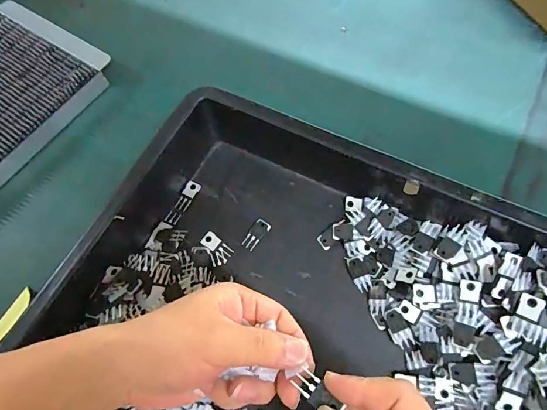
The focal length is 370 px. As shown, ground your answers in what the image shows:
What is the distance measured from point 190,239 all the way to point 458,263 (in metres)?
0.251

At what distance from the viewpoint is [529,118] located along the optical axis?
427 millimetres

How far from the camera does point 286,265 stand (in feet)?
1.204

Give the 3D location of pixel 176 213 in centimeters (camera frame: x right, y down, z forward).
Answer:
(-10.2, 0.9, 38.8)

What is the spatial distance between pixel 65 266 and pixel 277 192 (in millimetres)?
209

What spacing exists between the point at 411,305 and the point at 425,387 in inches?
2.62

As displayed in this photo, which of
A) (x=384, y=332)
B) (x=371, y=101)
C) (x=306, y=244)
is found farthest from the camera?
(x=371, y=101)

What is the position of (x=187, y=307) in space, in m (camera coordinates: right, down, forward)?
(-0.057, 0.067, 0.241)

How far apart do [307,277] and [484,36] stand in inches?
15.93

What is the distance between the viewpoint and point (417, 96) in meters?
0.459

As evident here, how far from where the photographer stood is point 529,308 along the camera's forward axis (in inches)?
11.04

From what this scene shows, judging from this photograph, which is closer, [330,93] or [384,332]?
[384,332]

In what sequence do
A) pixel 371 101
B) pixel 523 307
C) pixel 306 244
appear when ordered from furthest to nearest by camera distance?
pixel 371 101 → pixel 306 244 → pixel 523 307

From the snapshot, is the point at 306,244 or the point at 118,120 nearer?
the point at 306,244

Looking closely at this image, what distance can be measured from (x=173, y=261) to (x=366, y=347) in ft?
0.642

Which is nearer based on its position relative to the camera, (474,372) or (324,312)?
(474,372)

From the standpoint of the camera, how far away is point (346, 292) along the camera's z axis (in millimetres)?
354

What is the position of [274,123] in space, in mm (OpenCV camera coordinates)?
(1, -89, 401)

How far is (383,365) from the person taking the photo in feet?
1.063

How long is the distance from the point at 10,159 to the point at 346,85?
40.7 centimetres

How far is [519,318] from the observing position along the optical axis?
28.4 cm

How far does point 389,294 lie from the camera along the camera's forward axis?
34.7cm

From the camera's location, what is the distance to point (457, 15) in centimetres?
51.0
